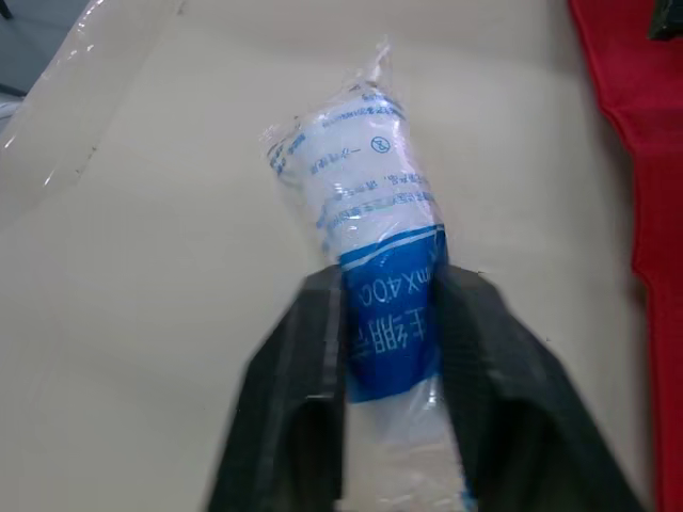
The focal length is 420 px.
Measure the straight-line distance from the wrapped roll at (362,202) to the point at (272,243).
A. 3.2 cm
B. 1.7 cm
A
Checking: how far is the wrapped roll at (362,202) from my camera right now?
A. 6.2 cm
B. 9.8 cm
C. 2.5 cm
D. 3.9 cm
B
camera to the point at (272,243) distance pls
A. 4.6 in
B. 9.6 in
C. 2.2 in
A
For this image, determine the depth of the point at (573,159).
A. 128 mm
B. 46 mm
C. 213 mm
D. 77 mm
A
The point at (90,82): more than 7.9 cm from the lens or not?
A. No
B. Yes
B
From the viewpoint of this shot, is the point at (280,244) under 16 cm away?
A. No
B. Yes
B
